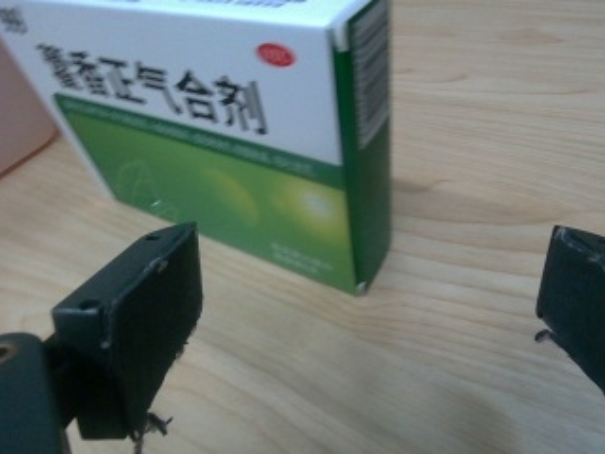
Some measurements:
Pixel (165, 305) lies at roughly eight centimetres from the camera.
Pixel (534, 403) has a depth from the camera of eleven centimetres.
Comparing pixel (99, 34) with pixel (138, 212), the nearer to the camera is pixel (99, 34).
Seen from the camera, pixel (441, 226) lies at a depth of sixteen centimetres.
